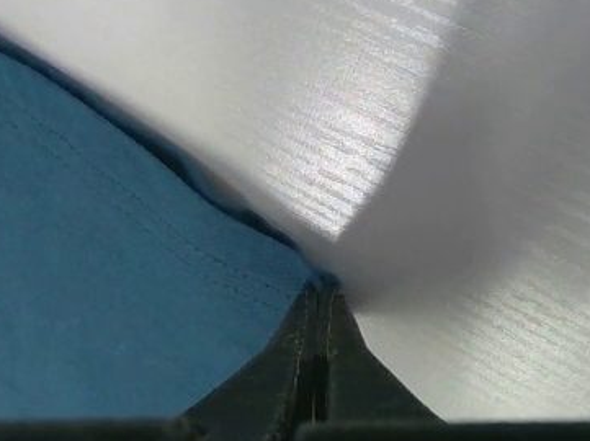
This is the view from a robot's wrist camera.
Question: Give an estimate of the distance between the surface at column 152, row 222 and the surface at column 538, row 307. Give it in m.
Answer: 0.094 m

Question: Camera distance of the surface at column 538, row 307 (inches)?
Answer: 5.4 in

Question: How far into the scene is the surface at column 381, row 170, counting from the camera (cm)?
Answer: 13.6 cm

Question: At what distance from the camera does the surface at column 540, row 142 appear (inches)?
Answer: 4.8 in

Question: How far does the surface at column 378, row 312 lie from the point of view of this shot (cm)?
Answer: 15.1 cm

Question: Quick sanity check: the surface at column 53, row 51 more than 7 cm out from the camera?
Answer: yep

